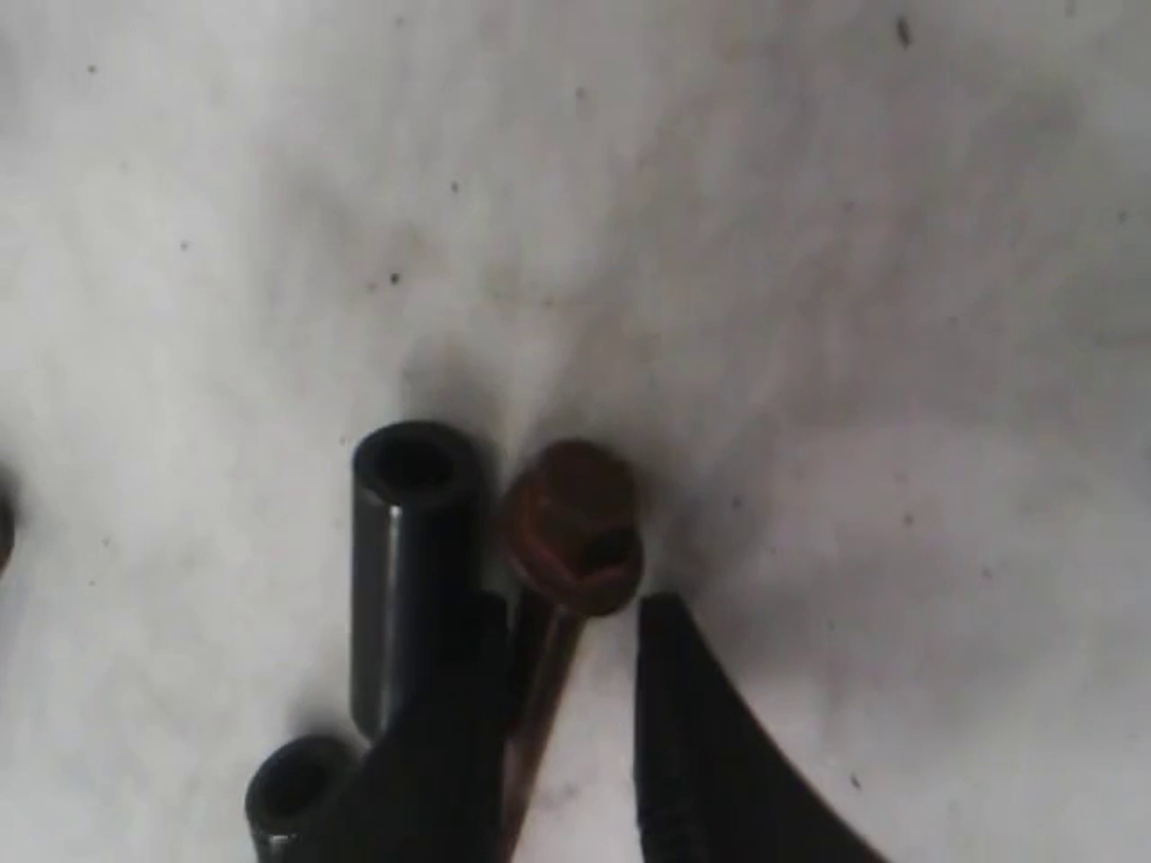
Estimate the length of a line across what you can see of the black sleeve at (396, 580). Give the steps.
Real size ≈ 1.4 cm
Endpoints: (351, 580), (479, 580)
Size in pixels = 479 − 351 = 128 px
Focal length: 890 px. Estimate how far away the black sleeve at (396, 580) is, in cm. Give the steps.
Depth = focal length × real size / size in pixels = 890 × 1.4 / 128 = 9.7 cm
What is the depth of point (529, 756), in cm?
11.4
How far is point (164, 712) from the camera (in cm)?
14.2
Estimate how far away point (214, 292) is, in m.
0.109
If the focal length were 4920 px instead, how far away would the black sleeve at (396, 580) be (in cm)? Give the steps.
Depth = focal length × real size / size in pixels = 4920 × 1.4 / 128 = 53.8 cm
